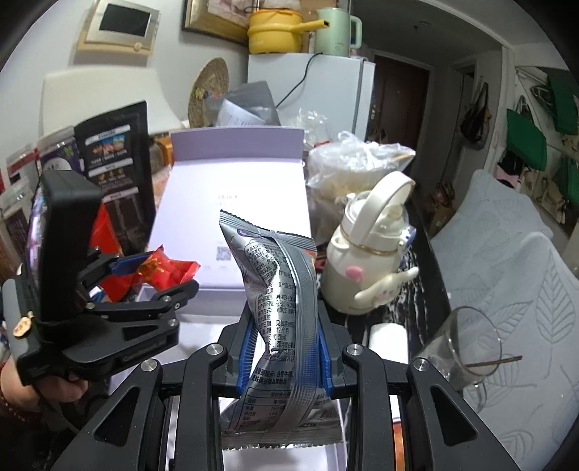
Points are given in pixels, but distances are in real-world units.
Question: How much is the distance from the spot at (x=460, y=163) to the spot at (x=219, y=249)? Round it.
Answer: around 242 cm

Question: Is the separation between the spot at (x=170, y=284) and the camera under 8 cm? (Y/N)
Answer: N

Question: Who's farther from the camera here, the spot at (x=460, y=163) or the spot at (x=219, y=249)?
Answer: the spot at (x=460, y=163)

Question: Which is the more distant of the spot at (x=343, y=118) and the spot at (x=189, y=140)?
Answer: the spot at (x=343, y=118)

